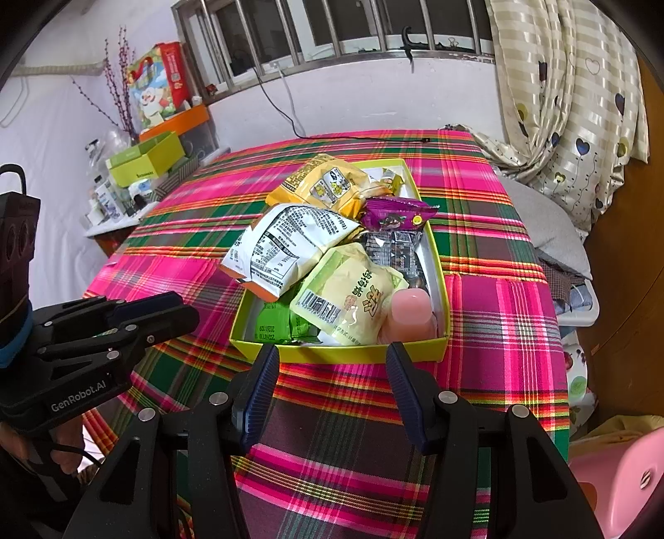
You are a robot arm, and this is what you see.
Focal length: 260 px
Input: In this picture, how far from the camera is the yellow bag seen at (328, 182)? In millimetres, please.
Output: 229 millimetres
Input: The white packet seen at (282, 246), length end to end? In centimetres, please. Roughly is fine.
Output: 8 centimetres
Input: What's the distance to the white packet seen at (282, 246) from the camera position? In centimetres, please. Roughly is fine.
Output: 18 centimetres
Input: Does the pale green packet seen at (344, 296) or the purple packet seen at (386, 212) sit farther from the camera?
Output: The purple packet
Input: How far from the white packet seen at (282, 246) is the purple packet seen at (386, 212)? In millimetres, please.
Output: 93 millimetres
